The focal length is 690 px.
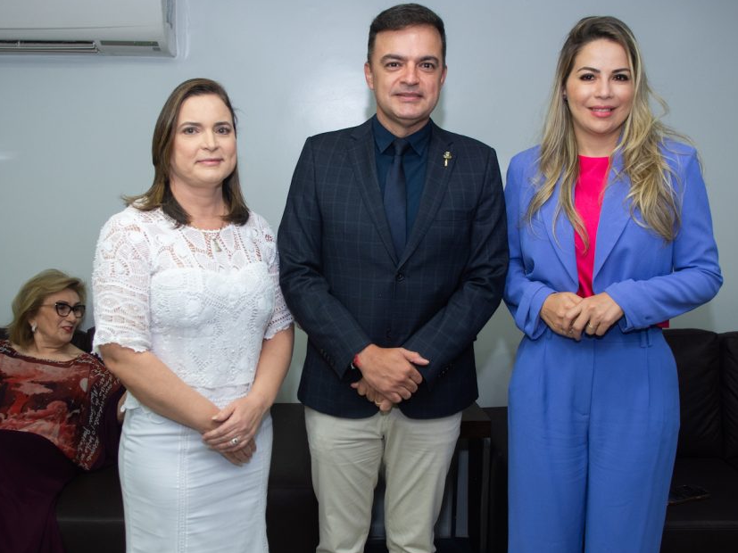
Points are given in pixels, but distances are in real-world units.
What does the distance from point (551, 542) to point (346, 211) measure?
3.18 ft

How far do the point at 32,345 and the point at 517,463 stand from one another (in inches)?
75.2

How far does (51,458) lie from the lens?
94.6 inches

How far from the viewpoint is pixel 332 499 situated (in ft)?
6.31

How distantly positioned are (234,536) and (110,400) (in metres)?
1.10

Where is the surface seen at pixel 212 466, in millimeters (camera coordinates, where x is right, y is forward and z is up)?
(-377, 1679, -460)

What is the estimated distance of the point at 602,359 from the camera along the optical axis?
161 centimetres

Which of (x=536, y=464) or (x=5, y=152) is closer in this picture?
(x=536, y=464)

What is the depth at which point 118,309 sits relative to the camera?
1.53 meters

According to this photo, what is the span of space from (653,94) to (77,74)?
232cm

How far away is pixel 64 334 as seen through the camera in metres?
2.65

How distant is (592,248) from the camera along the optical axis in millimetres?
1680

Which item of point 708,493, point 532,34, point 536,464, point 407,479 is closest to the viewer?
point 536,464

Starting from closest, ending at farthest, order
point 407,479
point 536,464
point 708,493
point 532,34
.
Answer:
point 536,464 < point 407,479 < point 708,493 < point 532,34

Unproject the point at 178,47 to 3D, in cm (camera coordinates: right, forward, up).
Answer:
(-80, 290, 96)

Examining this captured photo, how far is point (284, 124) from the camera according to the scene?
2.95 metres

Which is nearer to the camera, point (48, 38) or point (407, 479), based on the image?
point (407, 479)

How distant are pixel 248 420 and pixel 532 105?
6.46ft

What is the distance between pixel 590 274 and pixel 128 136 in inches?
82.9

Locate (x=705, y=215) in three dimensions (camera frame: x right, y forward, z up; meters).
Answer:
(0.82, 1.64, 0.15)

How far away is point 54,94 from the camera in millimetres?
2927

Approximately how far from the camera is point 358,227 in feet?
5.95
